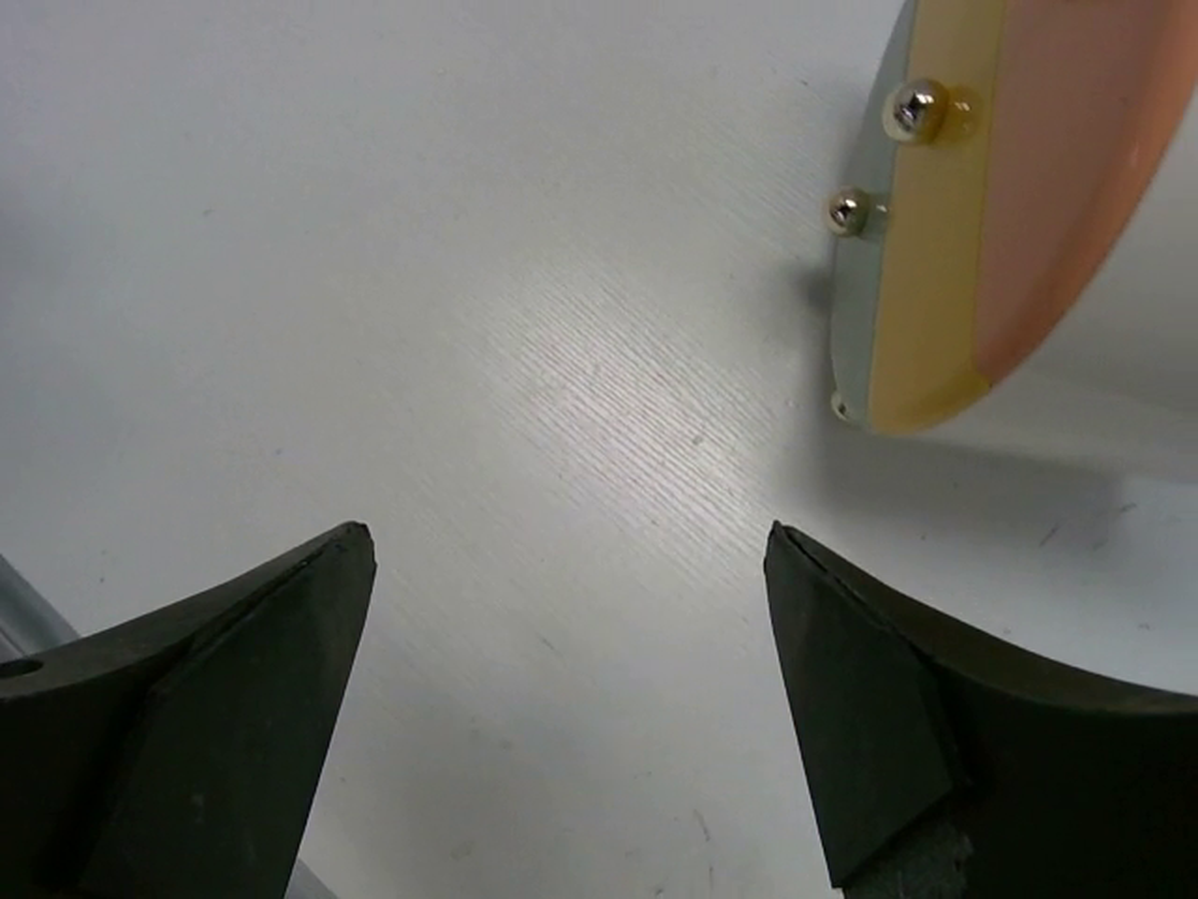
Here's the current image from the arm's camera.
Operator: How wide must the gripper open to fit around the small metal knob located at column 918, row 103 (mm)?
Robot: About 22 mm.
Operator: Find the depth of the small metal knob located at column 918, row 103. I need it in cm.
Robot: About 25.7 cm.
